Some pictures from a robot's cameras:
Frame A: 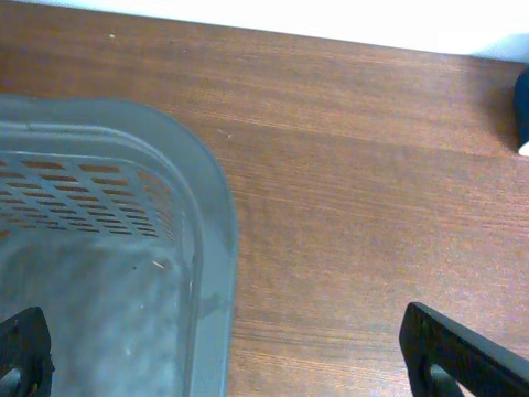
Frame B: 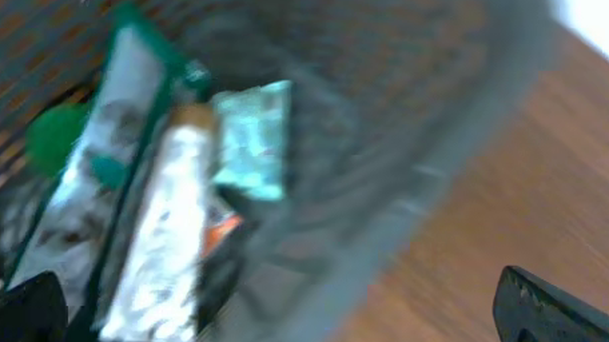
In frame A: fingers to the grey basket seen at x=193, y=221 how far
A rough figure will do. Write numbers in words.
Seventy-nine millimetres
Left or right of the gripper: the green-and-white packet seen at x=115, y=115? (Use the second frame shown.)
Left
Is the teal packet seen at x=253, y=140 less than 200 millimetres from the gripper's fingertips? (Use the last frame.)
No
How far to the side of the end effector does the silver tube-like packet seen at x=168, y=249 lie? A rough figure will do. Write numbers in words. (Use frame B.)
Ninety-seven millimetres to the left
